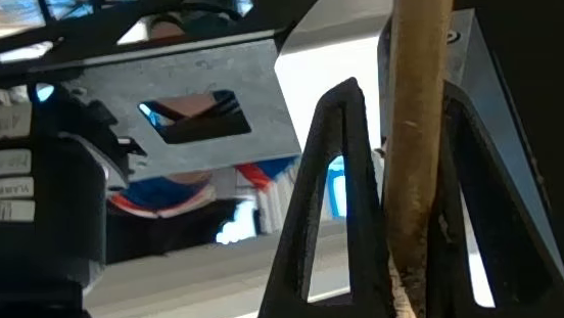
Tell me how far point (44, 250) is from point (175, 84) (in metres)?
0.104

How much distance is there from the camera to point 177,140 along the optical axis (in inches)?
15.66

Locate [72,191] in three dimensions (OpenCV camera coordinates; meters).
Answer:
(-0.108, 0.017, 0.353)

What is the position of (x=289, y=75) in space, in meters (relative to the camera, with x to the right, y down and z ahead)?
(0.004, -0.040, 0.314)

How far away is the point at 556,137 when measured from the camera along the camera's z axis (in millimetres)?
265

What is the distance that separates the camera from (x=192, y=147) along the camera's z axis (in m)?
0.410

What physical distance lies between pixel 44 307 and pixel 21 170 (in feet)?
0.234

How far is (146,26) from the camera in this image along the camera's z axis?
0.320 meters

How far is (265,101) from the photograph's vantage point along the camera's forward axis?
1.180 ft

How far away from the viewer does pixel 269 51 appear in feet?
1.034

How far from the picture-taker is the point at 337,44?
0.301 metres

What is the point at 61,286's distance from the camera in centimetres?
35.0

